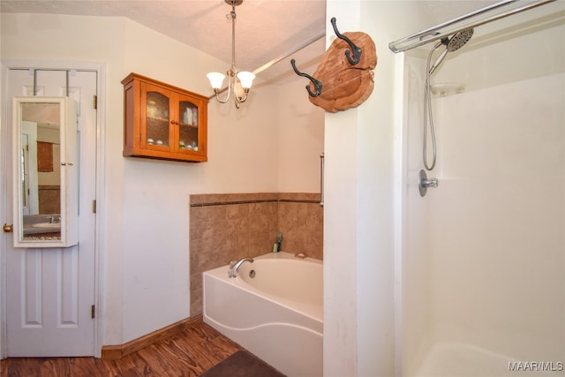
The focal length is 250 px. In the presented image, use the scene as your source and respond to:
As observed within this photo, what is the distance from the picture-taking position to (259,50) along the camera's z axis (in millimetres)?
2113

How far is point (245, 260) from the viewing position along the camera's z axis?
84.0 inches

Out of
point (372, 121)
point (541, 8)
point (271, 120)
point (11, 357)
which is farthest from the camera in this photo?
point (271, 120)

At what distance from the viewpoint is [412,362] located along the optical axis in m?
1.31

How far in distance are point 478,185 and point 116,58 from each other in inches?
103

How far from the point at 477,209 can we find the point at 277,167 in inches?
73.1

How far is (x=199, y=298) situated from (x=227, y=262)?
0.38 m

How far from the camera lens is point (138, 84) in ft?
5.28

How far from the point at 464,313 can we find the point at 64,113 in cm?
299

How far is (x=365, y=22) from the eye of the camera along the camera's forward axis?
3.05 feet

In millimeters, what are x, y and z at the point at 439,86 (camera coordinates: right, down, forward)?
(1032, -675, 1620)

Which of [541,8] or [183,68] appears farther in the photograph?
[183,68]

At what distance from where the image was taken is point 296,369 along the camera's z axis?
59.5 inches

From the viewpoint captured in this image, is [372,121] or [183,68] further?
[183,68]

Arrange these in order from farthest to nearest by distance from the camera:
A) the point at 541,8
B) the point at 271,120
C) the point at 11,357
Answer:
the point at 271,120
the point at 11,357
the point at 541,8

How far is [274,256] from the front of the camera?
8.45 feet

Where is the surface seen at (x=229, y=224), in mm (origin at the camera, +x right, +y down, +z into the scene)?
(-502, 346, 2352)

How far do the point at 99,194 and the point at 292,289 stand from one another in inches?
69.8

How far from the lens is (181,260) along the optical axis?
2031mm

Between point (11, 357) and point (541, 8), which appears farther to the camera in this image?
point (11, 357)

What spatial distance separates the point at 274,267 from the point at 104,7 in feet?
7.86

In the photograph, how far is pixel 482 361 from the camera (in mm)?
1562

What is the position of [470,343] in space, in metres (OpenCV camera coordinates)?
(1.27, 1.04, 1.66)
